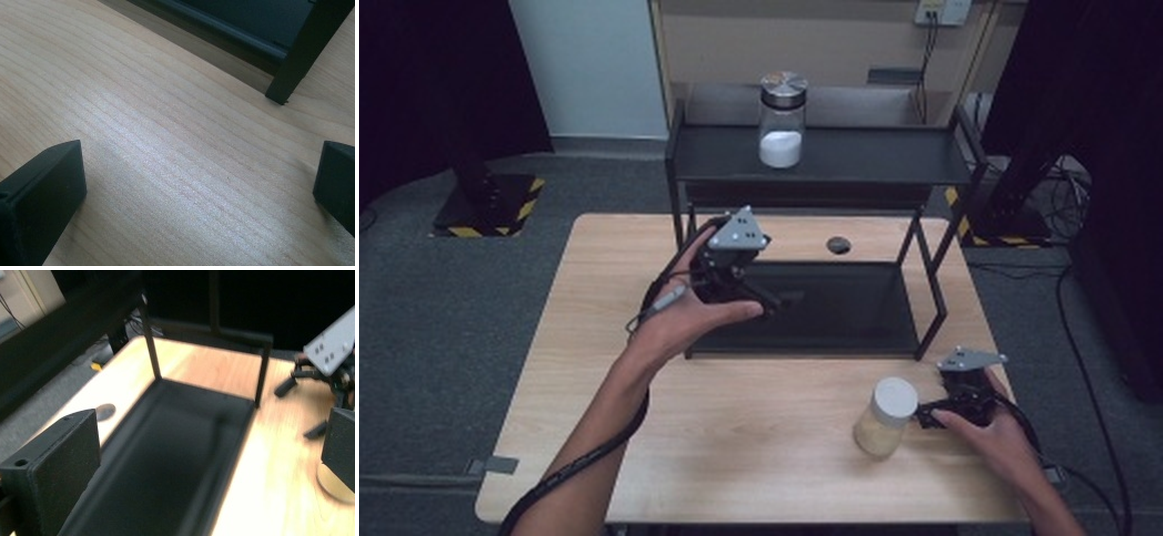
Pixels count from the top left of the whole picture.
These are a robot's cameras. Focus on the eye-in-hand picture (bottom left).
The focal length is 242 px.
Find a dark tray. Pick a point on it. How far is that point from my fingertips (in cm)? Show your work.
Where the fingertips would meet: at (204, 418), depth ≈ 11.4 cm
Dark tray: at (171, 453), depth ≈ 35.2 cm
Forward = object depth - fingertip depth = 35.2 - 11.4 = 23.8 cm
Right of the fingertips ≈ -2.9 cm
Down from the fingertips ≈ 6.6 cm
Straight-line distance = sqrt(forward^2 + right^2 + down^2) = sqrt(23.8^2 + (-2.9)^2 + 6.6^2) = 24.9 cm
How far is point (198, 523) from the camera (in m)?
0.289
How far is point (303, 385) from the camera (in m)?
0.425
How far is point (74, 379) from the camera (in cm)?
145.0
